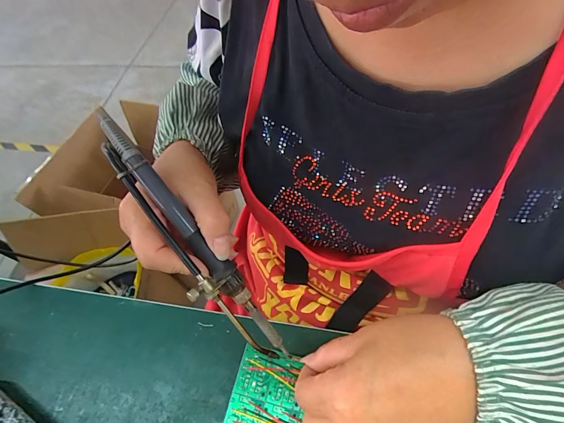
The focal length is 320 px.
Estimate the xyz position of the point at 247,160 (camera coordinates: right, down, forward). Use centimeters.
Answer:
(-2.8, -4.2, 26.2)

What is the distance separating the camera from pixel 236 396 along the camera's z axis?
0.234 m

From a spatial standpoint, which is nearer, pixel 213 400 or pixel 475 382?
pixel 475 382

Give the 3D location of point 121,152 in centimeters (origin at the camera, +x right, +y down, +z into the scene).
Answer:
(-10.6, -3.9, 20.9)

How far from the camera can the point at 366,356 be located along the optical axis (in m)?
0.174

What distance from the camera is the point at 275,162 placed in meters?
0.241

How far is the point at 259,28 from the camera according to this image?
0.733 ft

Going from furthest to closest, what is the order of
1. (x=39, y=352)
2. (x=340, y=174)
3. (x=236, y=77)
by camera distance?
(x=39, y=352), (x=236, y=77), (x=340, y=174)

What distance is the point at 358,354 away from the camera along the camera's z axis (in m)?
0.178

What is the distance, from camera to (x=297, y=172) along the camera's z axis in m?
0.231

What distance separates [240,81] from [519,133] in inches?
7.62

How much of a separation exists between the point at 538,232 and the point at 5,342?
1.538 feet

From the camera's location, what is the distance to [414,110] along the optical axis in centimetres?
17.3

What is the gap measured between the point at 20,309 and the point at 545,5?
0.477m

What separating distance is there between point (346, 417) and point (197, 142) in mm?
228

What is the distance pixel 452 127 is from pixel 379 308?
0.604 ft

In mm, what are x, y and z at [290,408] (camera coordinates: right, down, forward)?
(7, 141, 228)

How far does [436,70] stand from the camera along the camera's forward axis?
15.9cm

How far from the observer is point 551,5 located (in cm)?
13.4

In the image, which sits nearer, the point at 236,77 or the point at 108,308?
the point at 236,77

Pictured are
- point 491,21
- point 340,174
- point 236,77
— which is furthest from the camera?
point 236,77

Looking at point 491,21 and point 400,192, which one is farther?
point 400,192

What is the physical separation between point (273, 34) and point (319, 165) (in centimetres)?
9.2
